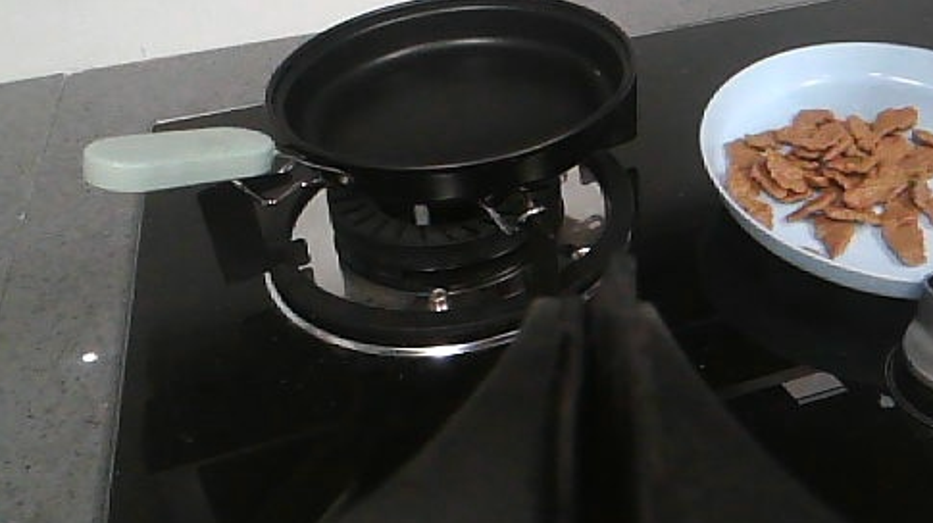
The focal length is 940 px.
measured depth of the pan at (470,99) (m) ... 0.459
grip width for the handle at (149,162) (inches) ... 0.8
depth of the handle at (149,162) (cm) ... 33.3
